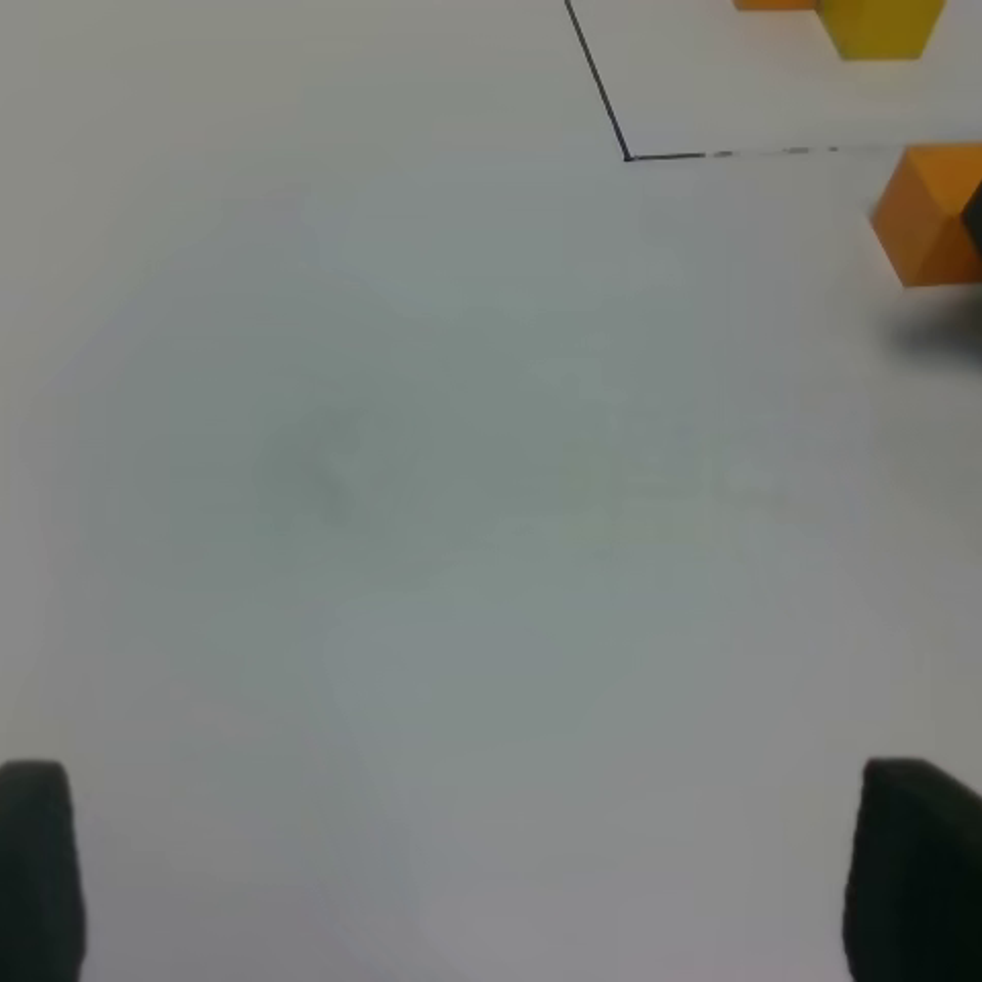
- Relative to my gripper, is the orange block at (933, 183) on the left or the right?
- Right!
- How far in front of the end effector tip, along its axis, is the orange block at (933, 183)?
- I'd say 38.2 centimeters.
